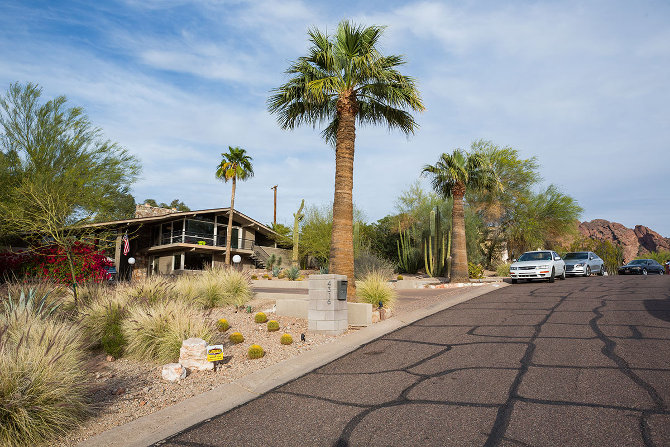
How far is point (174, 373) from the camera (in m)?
6.727
